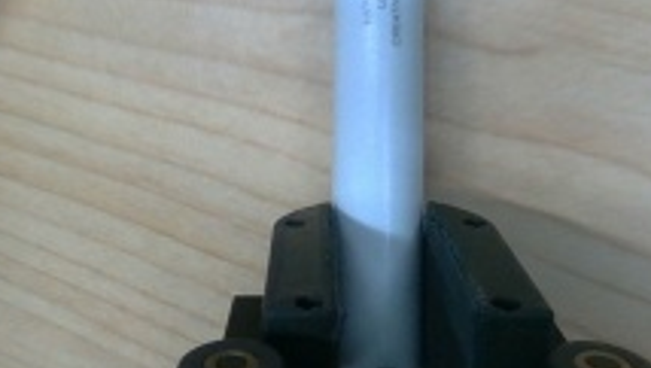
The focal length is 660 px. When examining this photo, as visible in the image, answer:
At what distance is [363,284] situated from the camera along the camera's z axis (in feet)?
0.304

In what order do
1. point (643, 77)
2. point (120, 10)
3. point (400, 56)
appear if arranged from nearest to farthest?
point (400, 56), point (643, 77), point (120, 10)

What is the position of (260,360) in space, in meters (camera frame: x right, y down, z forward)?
(-0.007, 0.019, 0.071)

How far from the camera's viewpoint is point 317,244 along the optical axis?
0.089 metres

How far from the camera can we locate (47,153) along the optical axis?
0.137 metres

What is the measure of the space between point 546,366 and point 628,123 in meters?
0.063

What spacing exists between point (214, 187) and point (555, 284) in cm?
6.5

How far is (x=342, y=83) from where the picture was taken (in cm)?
9.9

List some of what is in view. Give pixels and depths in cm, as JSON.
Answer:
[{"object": "blue-capped white marker", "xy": [378, 98], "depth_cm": 9.6}]

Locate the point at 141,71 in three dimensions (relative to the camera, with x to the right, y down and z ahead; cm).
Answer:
(-3.8, -2.3, 13.7)

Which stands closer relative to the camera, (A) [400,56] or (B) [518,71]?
(A) [400,56]

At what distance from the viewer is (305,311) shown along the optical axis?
0.075 metres

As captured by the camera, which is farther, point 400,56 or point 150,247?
point 150,247

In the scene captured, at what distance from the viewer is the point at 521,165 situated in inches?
4.71

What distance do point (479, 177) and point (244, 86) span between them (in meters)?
0.049

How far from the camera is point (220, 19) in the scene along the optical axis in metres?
0.136

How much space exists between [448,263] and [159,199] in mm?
68

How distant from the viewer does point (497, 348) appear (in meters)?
0.072
